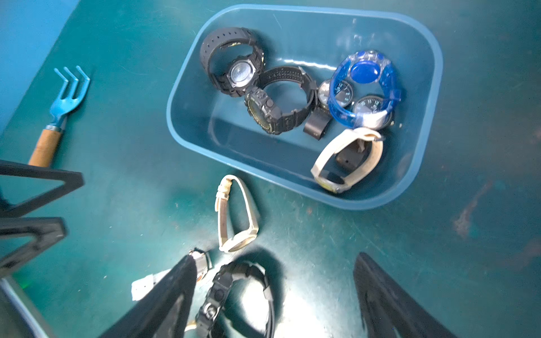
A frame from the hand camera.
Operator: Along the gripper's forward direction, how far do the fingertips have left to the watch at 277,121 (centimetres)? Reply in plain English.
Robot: Ignoring sideways offset, the watch at 277,121 is ahead of the fingertips along the approach axis by 13.1 centimetres.
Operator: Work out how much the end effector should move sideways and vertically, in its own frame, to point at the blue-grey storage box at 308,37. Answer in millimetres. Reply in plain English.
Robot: The sideways and vertical offset from the gripper's axis to the blue-grey storage box at 308,37 is 43 millimetres to the right and 111 millimetres up.
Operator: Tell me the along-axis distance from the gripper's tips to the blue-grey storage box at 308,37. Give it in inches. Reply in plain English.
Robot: Projected onto the approach axis, the distance from the fingertips to the blue-grey storage box at 308,37 comes to 7.4 inches.
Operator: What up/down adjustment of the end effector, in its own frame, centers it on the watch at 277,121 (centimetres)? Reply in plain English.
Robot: The gripper's vertical error to the watch at 277,121, expressed in its own frame, is 3.6 centimetres up.
